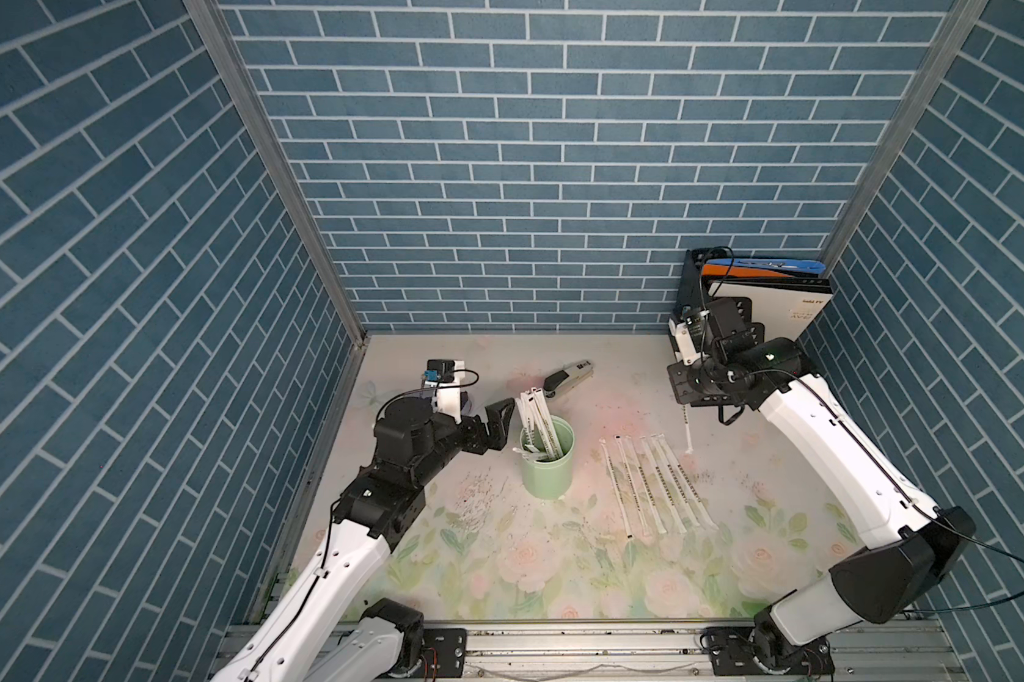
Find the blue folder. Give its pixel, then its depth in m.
(792, 268), 0.971 m
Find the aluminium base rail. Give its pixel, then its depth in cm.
(862, 651), 77.3 cm
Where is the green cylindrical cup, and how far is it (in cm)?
(550, 478), 87.4 cm
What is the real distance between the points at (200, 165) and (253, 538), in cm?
65.4
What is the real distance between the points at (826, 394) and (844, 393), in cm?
65.7
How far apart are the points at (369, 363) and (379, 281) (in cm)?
21.5
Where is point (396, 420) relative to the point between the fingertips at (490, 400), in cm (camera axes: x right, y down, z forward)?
-8.3, 1.2, -20.6
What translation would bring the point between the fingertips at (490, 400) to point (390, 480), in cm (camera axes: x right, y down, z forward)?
-10.0, 9.0, -18.0
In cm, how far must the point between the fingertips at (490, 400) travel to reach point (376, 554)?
30.5
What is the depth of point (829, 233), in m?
1.04
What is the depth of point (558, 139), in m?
0.87
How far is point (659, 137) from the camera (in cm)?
87.3
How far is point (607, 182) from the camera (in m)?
0.94
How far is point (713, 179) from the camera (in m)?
0.94
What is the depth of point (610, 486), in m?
0.95
